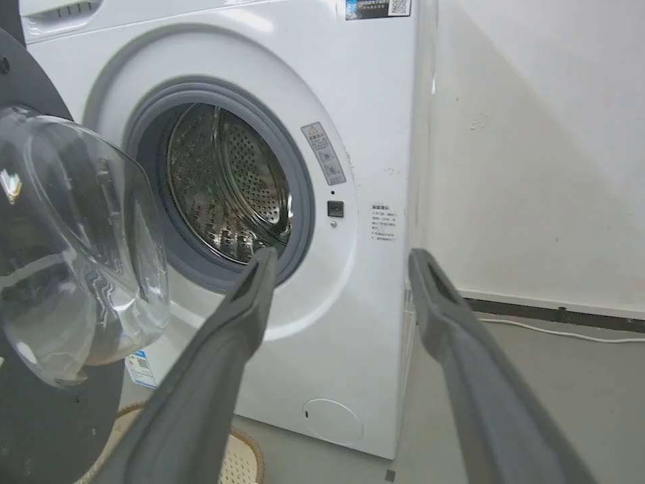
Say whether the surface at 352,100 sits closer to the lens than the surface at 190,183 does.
yes
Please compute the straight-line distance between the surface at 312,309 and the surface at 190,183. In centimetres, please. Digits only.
37
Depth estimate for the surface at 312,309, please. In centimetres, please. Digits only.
51
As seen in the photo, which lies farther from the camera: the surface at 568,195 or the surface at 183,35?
surface at 568,195
